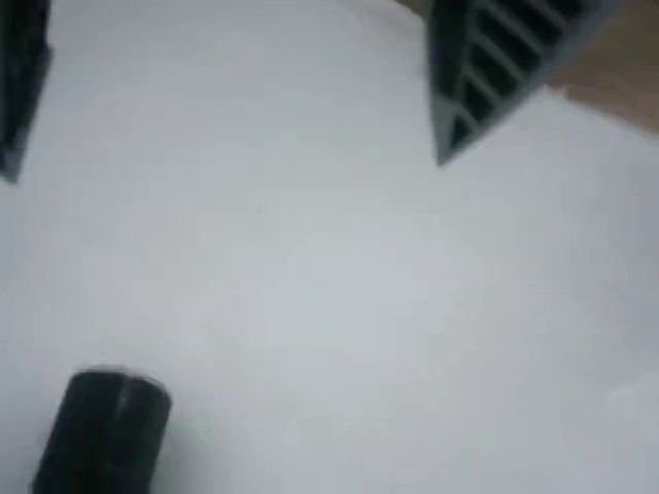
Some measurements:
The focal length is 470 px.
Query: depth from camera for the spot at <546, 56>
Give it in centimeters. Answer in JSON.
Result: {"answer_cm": 6.3}
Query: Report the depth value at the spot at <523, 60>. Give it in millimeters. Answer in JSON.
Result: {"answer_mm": 66}
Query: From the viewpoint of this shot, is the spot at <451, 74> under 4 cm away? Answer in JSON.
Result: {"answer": false}
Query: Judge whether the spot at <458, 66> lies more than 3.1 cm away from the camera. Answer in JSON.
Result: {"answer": true}
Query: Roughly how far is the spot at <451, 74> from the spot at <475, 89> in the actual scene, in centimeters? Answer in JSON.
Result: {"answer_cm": 0.5}
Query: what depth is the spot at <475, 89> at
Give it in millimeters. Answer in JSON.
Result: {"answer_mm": 76}
